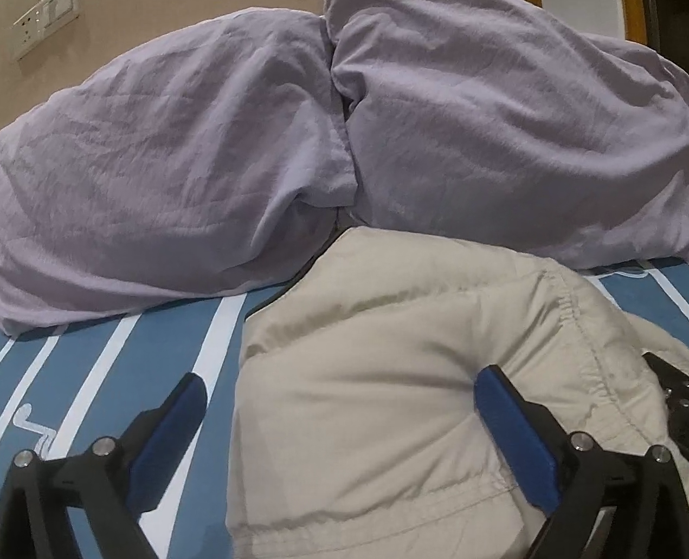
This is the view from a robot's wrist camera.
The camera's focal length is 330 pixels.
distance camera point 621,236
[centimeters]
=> 28.4 centimeters
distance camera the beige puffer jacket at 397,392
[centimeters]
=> 10.8 centimeters
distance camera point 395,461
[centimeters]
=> 9.4 centimeters
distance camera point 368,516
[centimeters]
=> 8.3 centimeters
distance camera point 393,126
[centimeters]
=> 27.2 centimeters
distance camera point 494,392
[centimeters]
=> 9.7 centimeters
